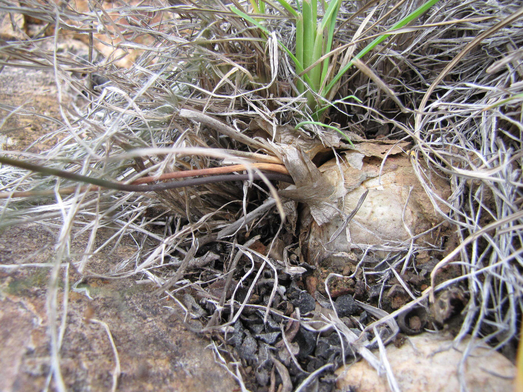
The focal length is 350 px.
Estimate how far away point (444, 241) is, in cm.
10.4
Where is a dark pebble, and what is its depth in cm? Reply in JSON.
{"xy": [305, 342], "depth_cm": 9.8}
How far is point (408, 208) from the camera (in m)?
0.108
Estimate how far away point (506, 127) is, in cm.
10.4
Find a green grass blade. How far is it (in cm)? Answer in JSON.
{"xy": [299, 48], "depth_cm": 11.8}
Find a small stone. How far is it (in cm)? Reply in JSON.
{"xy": [248, 347], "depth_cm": 9.7}
